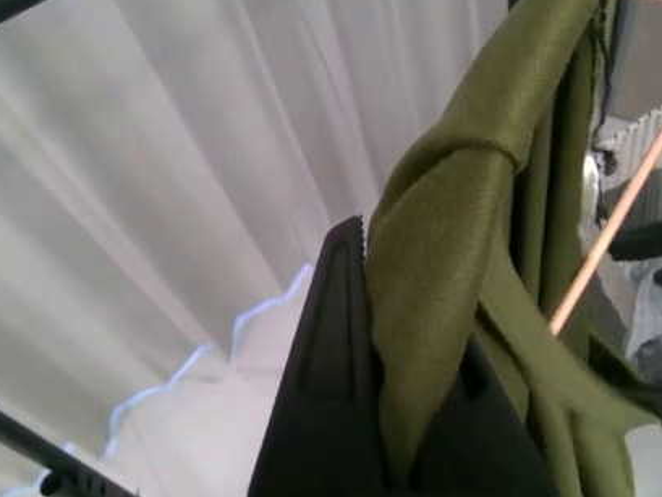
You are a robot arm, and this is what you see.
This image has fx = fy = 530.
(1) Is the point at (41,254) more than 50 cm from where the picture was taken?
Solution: Yes.
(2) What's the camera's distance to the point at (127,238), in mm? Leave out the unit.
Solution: 1171
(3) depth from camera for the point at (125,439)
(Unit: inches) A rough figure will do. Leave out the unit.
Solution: 55
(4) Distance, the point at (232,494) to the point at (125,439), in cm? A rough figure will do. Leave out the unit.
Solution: 37
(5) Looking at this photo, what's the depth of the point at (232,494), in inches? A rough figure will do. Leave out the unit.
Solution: 48
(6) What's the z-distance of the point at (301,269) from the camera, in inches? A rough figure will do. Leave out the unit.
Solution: 62
